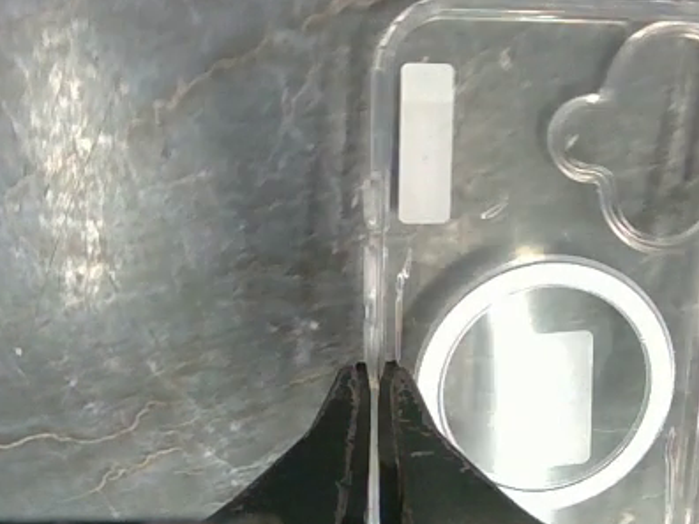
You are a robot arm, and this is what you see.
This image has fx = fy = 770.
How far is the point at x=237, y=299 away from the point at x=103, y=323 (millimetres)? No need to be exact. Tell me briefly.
approx 27 mm
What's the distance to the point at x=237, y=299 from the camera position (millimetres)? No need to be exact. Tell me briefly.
Depth: 154 mm.
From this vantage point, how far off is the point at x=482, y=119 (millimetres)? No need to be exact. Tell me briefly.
I'd estimate 148 mm.
